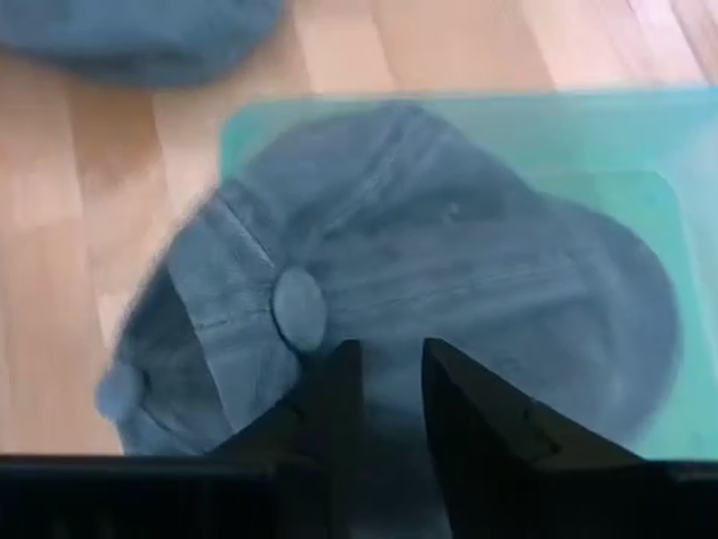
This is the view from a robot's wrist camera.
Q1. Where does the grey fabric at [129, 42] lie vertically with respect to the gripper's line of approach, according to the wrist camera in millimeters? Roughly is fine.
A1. up 81 mm

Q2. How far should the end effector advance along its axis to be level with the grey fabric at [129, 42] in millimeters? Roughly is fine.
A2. 159 mm

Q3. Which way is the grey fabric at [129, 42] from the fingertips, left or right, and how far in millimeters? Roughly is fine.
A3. left 118 mm

